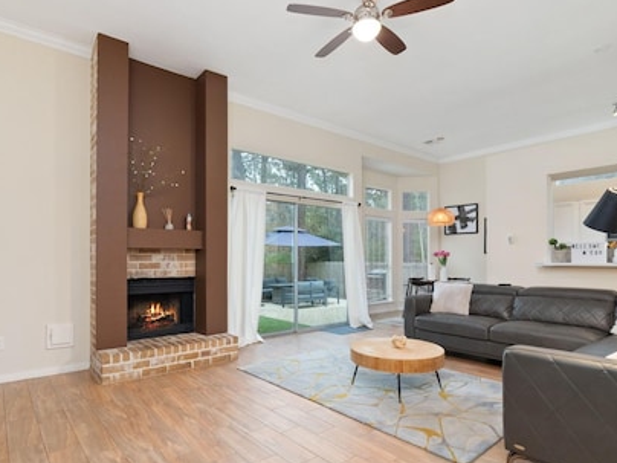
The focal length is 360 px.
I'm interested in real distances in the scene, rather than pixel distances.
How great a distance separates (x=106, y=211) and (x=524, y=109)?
5.60m

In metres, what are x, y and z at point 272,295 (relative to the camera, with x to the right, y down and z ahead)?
(-0.57, 0.99, 5.31)

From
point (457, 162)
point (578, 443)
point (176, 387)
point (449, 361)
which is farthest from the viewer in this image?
point (457, 162)

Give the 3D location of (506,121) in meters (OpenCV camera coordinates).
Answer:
(2.99, -1.64, 5.89)

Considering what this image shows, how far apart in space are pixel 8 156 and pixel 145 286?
175cm

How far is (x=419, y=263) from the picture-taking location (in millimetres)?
7737

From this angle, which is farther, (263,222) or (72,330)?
(263,222)

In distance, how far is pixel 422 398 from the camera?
9.70 ft

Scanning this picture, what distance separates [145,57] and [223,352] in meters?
3.37

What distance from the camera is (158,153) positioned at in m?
4.12

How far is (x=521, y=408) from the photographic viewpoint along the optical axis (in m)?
1.93

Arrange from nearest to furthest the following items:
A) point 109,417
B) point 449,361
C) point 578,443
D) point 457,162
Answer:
point 578,443 → point 109,417 → point 449,361 → point 457,162

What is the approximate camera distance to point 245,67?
424cm

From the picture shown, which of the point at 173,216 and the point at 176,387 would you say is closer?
the point at 176,387

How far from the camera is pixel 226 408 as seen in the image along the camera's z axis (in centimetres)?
268

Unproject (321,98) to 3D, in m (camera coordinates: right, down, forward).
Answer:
(0.14, -1.77, 5.06)

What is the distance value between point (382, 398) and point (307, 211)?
3374 millimetres

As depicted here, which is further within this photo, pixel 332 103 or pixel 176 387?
pixel 332 103

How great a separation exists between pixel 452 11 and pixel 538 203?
408 centimetres

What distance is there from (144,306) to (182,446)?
2164 mm

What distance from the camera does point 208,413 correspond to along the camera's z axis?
2.58m

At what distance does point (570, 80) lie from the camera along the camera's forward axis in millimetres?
4636

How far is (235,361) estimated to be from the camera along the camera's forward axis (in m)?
3.96
